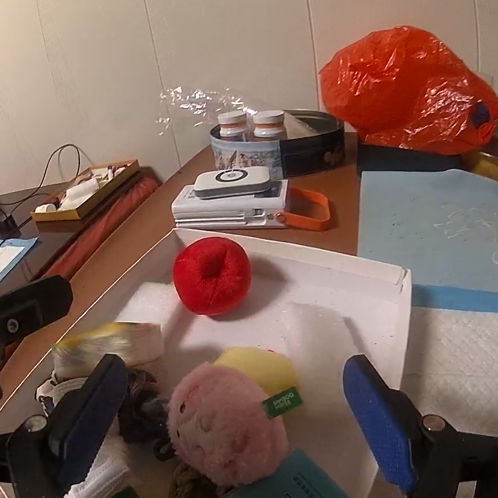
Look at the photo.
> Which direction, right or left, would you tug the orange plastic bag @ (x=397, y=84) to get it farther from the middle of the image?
right
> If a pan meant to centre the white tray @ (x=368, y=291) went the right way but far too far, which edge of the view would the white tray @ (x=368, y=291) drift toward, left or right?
left
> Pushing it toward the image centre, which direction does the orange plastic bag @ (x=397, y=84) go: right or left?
left
